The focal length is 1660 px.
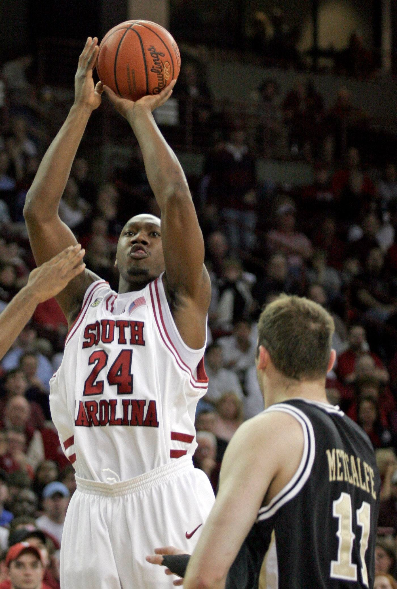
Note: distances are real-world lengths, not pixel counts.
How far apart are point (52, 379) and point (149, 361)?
0.72m

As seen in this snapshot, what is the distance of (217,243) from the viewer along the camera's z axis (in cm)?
2173

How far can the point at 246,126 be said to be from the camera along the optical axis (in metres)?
30.8

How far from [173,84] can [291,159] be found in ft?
77.7

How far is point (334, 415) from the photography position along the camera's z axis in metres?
5.14

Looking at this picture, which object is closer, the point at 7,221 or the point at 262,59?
the point at 7,221

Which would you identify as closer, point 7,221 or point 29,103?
point 7,221

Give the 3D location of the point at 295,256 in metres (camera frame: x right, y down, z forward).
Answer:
(1.40, -0.55, 24.08)

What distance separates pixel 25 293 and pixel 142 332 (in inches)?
23.1

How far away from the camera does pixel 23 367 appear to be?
1614 centimetres

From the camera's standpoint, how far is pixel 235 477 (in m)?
4.71

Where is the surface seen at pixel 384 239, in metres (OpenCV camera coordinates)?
(2.98, -0.88, 26.59)

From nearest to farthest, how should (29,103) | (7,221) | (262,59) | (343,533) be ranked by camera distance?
(343,533) < (7,221) < (29,103) < (262,59)

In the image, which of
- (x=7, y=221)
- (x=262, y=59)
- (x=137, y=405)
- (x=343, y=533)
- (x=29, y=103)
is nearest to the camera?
(x=343, y=533)

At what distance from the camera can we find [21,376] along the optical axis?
15.4 m

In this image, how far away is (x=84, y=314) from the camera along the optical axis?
24.8ft

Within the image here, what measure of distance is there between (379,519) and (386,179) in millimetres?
16491

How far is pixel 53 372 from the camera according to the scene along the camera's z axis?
56.1 ft

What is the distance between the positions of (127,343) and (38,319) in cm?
1160

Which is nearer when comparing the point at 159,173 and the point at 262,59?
the point at 159,173

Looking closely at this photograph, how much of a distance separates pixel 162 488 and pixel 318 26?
104 feet

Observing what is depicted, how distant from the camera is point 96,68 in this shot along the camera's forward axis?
815cm

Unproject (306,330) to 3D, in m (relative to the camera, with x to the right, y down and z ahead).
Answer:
(0.33, 0.11, 5.12)
